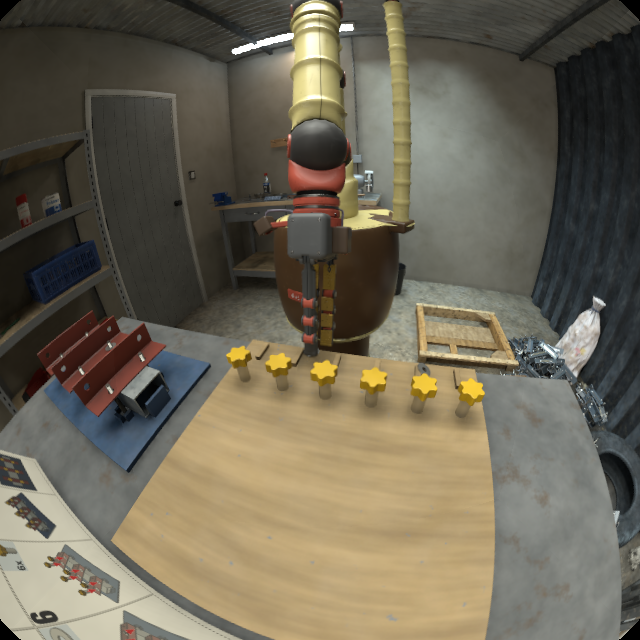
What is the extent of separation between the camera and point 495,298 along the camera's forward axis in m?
2.311

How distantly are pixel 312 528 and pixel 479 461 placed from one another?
0.631 ft

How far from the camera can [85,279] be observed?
0.955 metres

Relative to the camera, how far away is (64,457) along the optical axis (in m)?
0.222

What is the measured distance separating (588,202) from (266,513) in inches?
102.55

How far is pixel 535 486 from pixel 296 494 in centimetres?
27.7

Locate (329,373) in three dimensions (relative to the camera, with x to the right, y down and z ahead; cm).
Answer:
(1.1, 6.2, 30.4)

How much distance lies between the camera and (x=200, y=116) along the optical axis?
1.809 meters

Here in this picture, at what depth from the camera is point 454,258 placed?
7.965ft

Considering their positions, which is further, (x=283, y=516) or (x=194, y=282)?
(x=194, y=282)

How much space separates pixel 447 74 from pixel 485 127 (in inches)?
24.19

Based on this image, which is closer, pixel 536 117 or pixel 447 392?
pixel 447 392

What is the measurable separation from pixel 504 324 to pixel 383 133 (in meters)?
2.044

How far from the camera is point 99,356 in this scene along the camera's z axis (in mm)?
342

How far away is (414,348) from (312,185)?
1.636 metres

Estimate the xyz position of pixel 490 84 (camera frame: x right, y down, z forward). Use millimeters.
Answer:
(1568, -2165, 1358)

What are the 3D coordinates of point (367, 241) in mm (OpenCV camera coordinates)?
(115, -190, 613)

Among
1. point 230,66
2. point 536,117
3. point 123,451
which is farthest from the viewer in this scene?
point 230,66

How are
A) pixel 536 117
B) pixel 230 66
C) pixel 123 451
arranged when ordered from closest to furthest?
pixel 123 451, pixel 536 117, pixel 230 66

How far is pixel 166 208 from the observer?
1791 millimetres

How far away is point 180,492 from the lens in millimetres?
214

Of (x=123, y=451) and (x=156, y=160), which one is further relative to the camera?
(x=156, y=160)

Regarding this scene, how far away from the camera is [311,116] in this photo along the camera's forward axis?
0.275 meters
